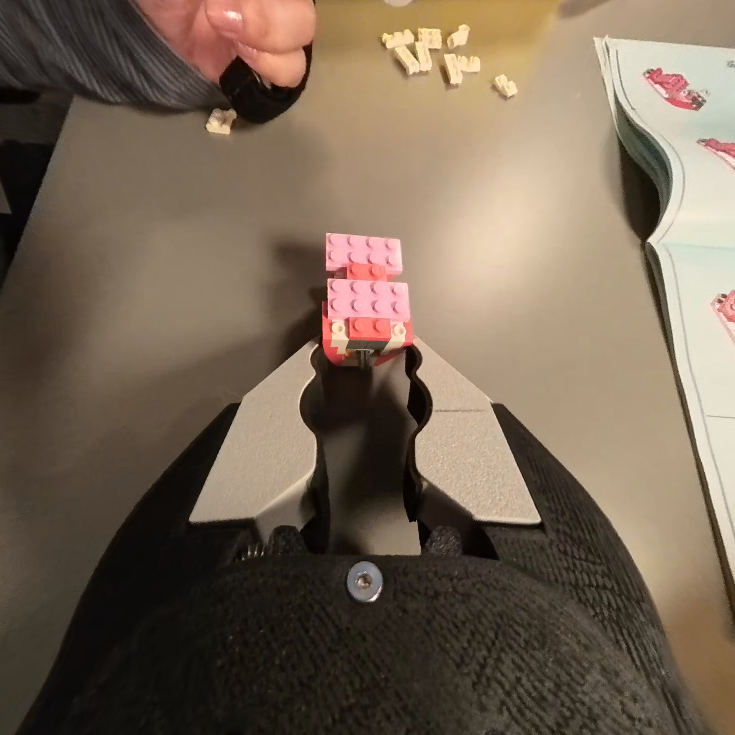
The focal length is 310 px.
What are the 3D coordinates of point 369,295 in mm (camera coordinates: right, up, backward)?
(1, 29, -122)

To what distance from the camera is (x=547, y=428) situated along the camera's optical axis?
14.8cm

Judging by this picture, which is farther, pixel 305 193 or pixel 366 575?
pixel 305 193

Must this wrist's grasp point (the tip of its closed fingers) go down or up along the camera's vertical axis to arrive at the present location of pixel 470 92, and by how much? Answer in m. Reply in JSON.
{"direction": "up", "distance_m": 0.178}

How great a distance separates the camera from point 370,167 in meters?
0.19

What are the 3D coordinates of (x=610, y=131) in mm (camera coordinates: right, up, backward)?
(164, 159, -208)

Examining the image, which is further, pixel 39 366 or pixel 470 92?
pixel 470 92

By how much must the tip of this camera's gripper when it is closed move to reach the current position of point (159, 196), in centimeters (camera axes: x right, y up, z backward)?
(-12.1, 8.6, -2.6)

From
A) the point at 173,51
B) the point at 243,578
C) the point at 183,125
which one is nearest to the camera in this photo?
the point at 243,578

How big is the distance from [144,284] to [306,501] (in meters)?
0.16

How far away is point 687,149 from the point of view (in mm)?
176

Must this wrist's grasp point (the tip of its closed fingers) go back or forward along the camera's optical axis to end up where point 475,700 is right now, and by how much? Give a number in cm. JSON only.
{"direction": "back", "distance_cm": 11.4}

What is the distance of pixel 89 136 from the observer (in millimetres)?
190

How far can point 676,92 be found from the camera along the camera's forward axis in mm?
221

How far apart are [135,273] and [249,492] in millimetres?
157

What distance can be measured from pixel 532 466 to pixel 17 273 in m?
0.25

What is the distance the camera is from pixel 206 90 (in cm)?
18.5

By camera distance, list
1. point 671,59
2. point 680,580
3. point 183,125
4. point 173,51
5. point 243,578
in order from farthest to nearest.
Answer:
point 671,59 → point 183,125 → point 173,51 → point 680,580 → point 243,578

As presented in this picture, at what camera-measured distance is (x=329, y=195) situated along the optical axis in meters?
0.18

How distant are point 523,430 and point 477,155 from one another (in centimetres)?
19.3

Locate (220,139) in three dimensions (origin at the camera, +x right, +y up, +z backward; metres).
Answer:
(-0.092, 0.143, -0.194)

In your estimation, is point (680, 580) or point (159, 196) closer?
point (680, 580)

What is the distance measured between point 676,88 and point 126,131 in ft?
1.24

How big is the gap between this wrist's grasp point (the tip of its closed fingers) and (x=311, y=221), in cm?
8.2

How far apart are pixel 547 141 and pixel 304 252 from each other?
17.9cm

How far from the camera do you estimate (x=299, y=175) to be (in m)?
0.19

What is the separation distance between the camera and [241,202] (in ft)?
0.59
